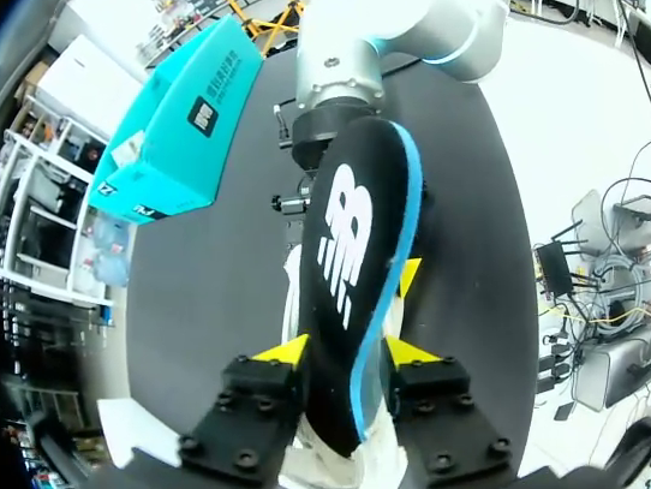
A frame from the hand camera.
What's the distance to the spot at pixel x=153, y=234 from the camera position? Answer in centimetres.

About 43.3 centimetres.

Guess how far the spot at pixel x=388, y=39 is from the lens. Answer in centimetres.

Looks like 18.3 centimetres.

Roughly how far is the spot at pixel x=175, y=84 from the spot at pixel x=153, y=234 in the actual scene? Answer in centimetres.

Approximately 29.9 centimetres.

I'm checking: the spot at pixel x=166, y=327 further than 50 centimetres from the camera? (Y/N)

N

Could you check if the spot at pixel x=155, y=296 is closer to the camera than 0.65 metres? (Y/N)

Y

